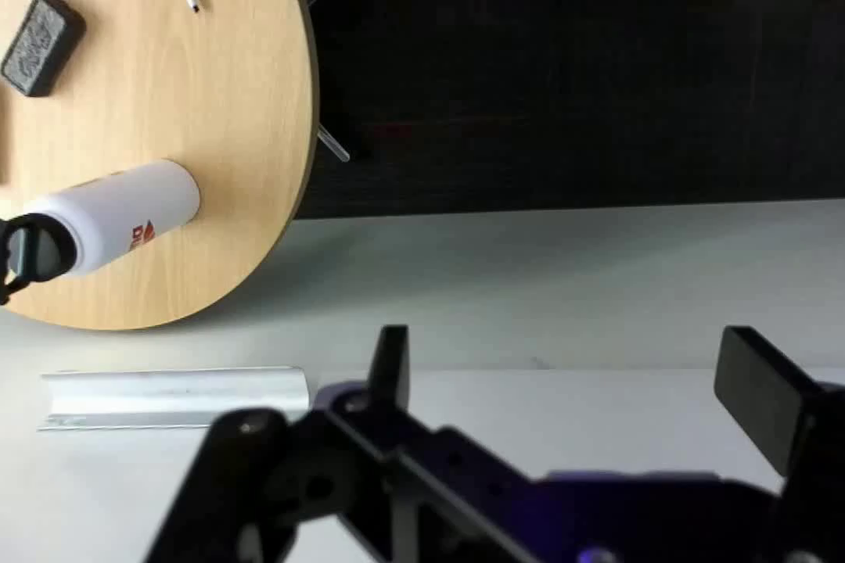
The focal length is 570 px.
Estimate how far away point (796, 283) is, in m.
0.934
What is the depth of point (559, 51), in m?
1.354
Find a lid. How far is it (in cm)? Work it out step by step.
Position in the image: (30, 249)
Opposite edges: (5, 220), (37, 281)
Span in the image = sqrt((37 - 5)**2 + (281 - 220)**2) = 69 px
Actual span ~ 6.3 cm
Depth = focal length * actual span / span in the image = 570 * 6.3 / 69 = 52.0 cm
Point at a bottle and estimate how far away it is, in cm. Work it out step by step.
Position in the image: (92, 221)
Opposite edges: (71, 187), (101, 266)
Span in the image = sqrt((101 - 71)**2 + (266 - 187)**2) = 85 px
Actual span ~ 8.9 cm
Depth = focal length * actual span / span in the image = 570 * 8.9 / 85 = 59.7 cm
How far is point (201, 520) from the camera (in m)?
0.084
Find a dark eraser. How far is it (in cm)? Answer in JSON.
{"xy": [51, 32], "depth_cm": 68.8}
